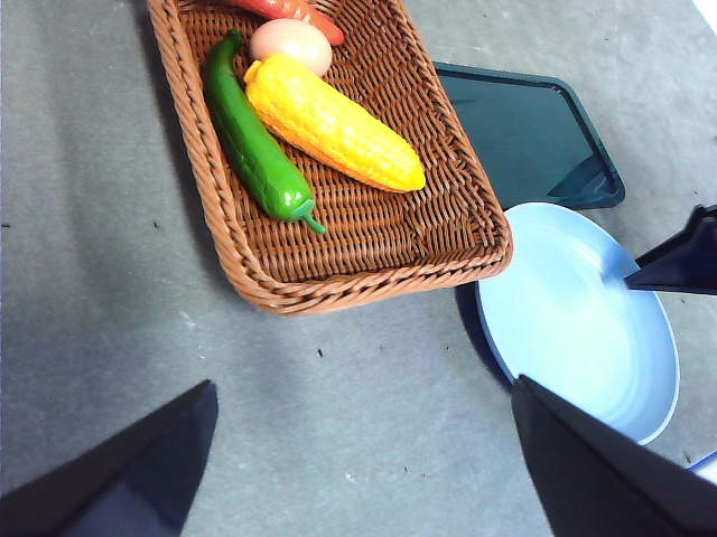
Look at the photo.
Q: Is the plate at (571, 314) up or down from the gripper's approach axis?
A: down
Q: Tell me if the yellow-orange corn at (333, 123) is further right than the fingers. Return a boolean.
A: False
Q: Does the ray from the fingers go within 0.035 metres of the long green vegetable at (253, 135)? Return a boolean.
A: False
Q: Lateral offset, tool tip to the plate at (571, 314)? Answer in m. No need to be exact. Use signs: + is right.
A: +0.17
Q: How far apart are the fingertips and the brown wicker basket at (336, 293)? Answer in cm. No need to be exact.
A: 14
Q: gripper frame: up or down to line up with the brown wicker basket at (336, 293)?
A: down
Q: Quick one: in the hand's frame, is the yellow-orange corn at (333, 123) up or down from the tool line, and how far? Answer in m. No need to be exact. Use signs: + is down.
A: -0.04
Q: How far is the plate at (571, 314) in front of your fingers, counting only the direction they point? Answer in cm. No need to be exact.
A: 28
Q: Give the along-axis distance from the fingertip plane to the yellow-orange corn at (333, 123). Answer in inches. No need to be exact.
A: 9
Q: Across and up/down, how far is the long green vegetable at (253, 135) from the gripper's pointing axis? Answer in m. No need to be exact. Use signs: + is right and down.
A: (-0.07, -0.04)
